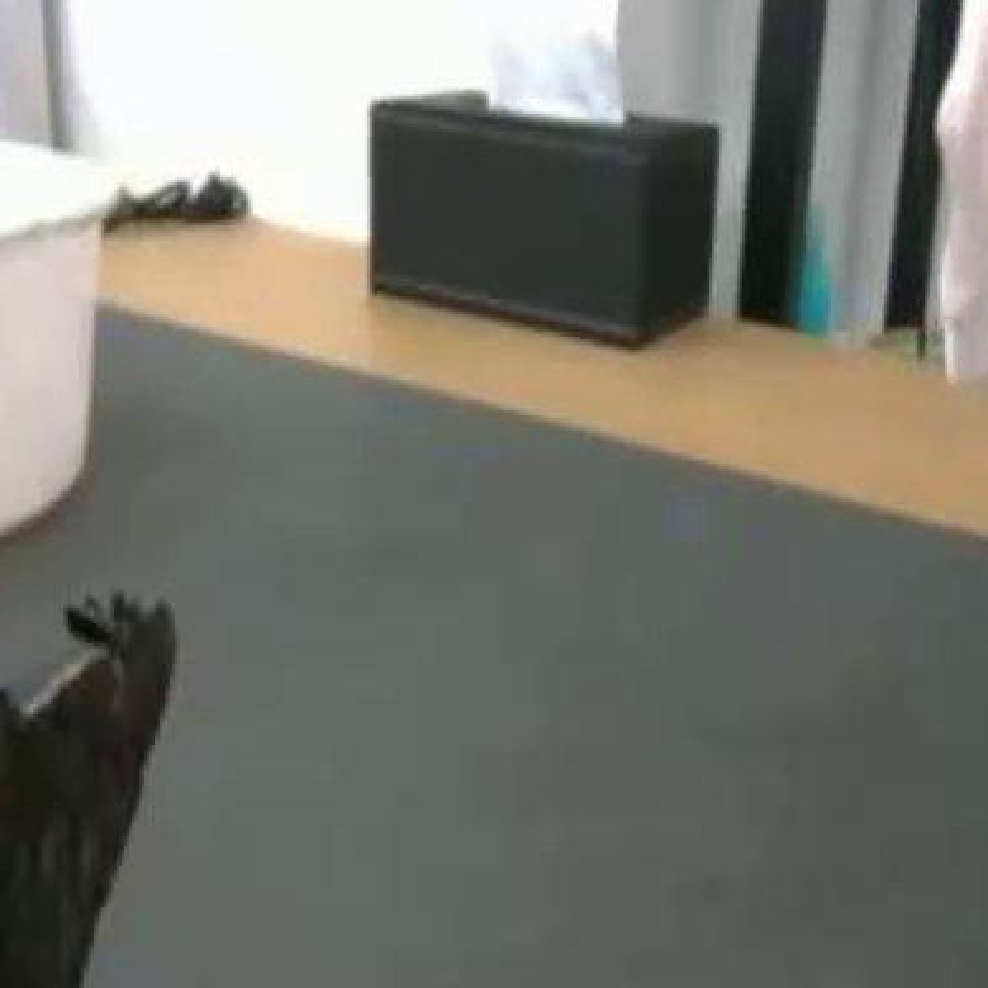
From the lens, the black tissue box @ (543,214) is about 75.9cm away.
